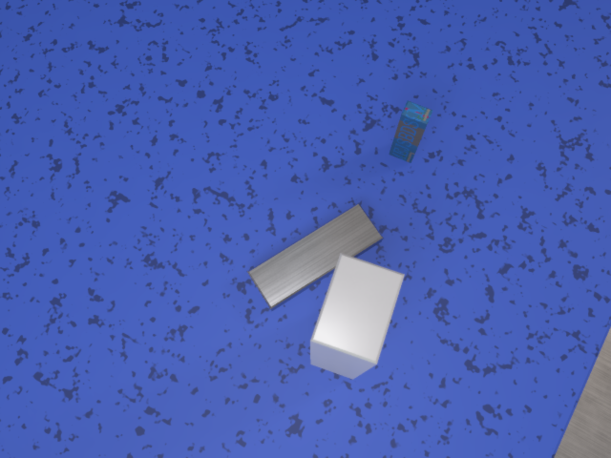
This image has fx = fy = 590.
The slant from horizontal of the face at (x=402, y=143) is 90 degrees.
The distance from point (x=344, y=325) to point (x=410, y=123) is 14 centimetres.
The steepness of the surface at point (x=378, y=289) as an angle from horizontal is 0 degrees.
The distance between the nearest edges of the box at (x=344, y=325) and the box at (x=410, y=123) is 10 centimetres.
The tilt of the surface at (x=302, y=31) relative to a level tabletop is 0 degrees.
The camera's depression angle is 73 degrees.
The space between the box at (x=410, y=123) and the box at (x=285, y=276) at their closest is 4 centimetres.
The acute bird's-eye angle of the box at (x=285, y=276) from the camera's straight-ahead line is 59 degrees.
